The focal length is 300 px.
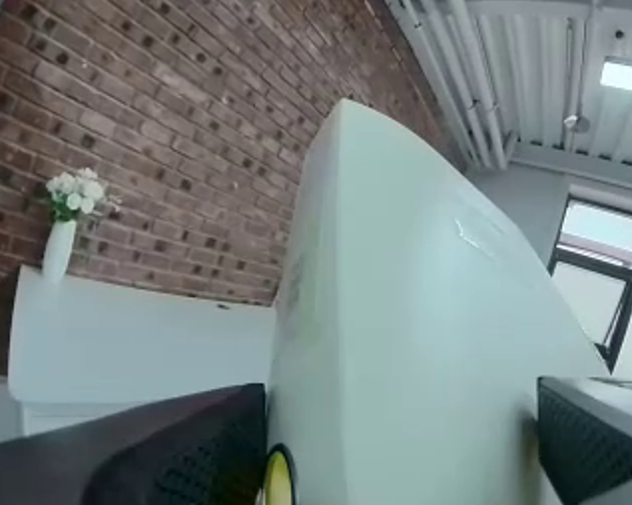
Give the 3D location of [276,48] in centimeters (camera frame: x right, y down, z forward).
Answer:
(-20.8, -83.0, 114.4)

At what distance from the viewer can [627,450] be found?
41 mm

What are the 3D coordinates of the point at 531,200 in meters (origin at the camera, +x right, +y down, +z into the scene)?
(2.086, -0.524, 2.423)

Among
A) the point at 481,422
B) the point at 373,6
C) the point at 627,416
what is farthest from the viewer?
the point at 373,6

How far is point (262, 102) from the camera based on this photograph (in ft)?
3.945

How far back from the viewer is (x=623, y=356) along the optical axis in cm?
177.6

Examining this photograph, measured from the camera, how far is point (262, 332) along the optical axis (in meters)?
1.211

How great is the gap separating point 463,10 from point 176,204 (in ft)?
5.354

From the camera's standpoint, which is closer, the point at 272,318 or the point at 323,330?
the point at 323,330

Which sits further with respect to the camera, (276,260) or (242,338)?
(276,260)

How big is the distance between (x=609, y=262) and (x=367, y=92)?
278.1 cm

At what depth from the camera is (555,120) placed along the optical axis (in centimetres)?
195.3

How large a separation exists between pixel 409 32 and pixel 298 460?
83.78 inches

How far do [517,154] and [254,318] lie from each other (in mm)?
2876

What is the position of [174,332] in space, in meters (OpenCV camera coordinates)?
(-0.428, 0.233, 0.904)

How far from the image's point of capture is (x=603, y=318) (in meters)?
1.996

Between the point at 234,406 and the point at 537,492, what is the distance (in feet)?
0.386

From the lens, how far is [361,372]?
0.294 ft

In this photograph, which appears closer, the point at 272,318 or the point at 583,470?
the point at 583,470

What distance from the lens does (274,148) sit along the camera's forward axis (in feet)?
4.339

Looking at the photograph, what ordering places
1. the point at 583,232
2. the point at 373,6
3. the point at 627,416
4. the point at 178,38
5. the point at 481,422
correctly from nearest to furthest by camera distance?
1. the point at 627,416
2. the point at 481,422
3. the point at 178,38
4. the point at 373,6
5. the point at 583,232

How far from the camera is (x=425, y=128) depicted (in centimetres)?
210.3

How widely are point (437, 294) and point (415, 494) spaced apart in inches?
2.83
